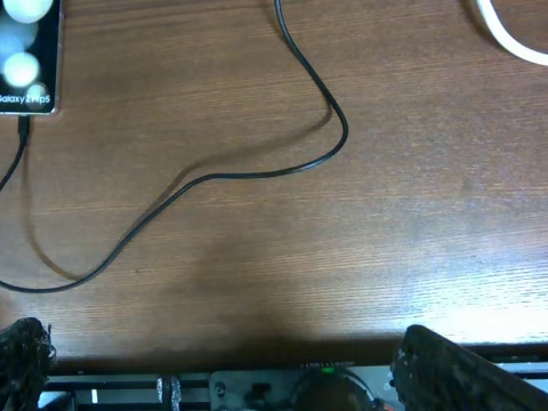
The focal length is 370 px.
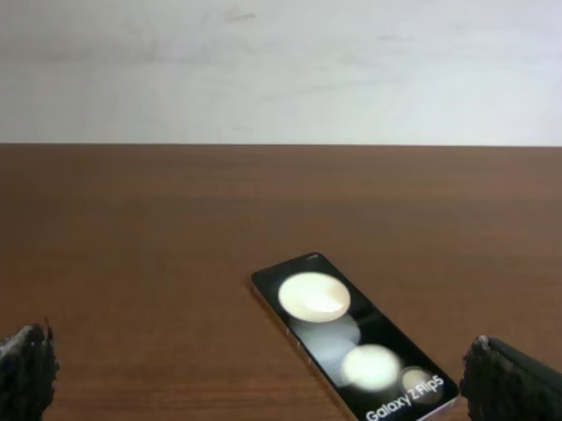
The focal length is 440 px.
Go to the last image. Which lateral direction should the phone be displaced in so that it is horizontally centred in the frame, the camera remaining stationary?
Left
